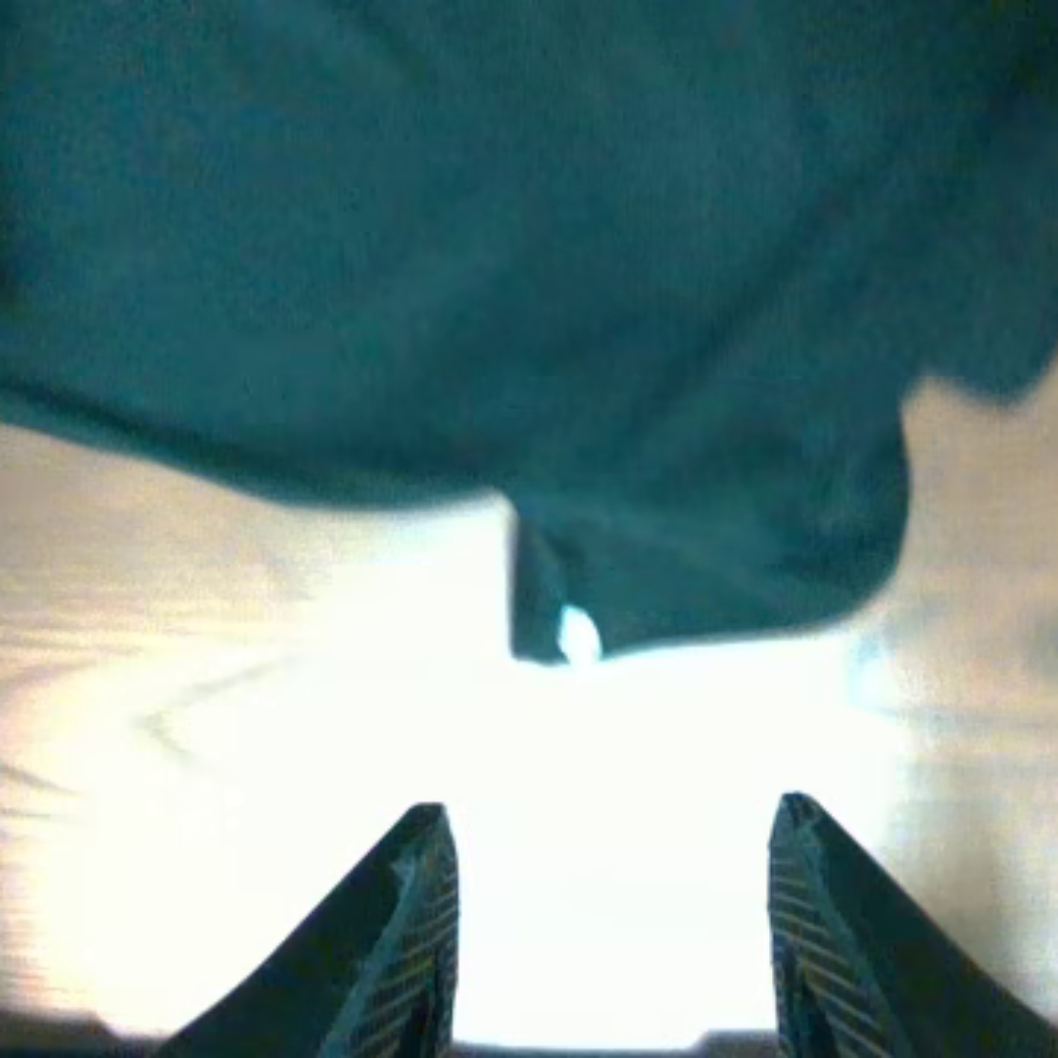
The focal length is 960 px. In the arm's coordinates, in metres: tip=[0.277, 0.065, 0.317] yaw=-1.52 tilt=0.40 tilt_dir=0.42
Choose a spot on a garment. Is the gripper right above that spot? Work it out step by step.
Garment: pixel (559, 251)
Where the gripper would land: (720, 565)
Offset right in the image ≈ -0.072 m
Offset up in the image ≈ 0.136 m
Image right, in the arm's axes = (cos(yaw), sin(yaw)) = (cos(-1.52), sin(-1.52)) = (0.051, -0.999)
Image up, in the arm's axes = (-sin(yaw), cos(yaw)) = (0.999, 0.051)
Move = offset right × image right + offset up × image up = -0.072 × (0.051, -0.999) + 0.136 × (0.999, 0.051) = (0.132, 0.079) m
New position = tip + move = (0.277, 0.065) + (0.132, 0.079) = (0.409, 0.144) m
Distance to move = √(0.132² + 0.079²) = 0.154 m
Lined up (within 0.02 m)? 0.154 ≥ 0.02, so no
